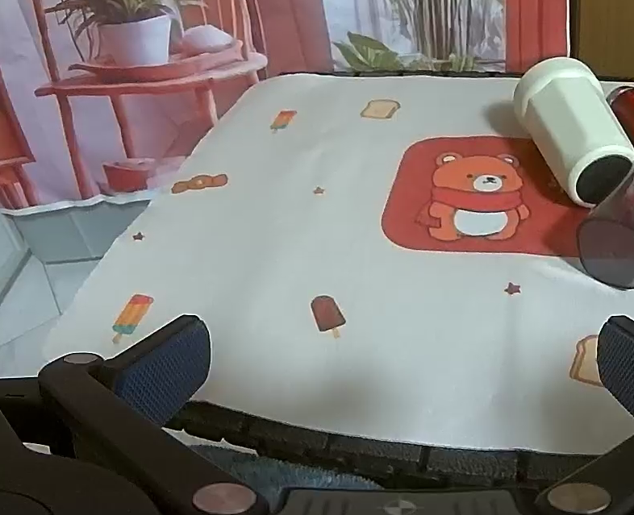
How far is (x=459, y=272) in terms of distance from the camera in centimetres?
46.1

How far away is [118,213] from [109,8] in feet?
1.49

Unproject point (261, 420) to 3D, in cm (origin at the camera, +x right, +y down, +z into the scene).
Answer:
(-3.8, 10.9, 39.2)

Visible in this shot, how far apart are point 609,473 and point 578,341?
35.6cm

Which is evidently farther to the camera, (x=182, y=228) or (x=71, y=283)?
(x=71, y=283)

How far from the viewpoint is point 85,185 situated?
46.33 inches

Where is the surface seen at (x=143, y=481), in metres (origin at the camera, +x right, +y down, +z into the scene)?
(-0.022, 0.029, 0.071)

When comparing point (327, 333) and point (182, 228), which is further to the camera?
point (182, 228)

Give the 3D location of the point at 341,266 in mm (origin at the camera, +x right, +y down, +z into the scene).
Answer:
(20, 7, 490)

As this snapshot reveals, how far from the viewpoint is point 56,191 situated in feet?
3.91

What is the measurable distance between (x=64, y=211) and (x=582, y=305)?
113.1 centimetres

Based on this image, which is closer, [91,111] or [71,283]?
[91,111]

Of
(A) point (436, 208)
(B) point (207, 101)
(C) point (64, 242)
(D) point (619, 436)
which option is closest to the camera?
(D) point (619, 436)

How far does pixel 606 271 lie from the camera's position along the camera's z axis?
40.9 centimetres

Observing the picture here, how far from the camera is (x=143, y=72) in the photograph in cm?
98.5

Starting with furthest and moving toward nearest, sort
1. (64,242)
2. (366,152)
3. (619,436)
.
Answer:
(64,242)
(366,152)
(619,436)

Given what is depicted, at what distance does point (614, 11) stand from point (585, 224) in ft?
1.74

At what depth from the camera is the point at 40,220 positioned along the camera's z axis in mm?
1275

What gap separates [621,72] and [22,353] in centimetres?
127.5

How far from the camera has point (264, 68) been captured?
37.83 inches

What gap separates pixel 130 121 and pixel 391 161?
0.65 m

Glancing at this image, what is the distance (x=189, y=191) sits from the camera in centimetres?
61.7

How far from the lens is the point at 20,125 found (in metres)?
1.09
